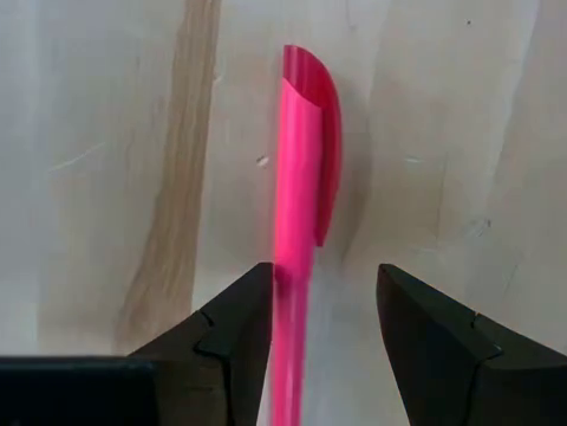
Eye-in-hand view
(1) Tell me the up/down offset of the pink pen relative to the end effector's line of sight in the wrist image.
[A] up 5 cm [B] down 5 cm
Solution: [A]
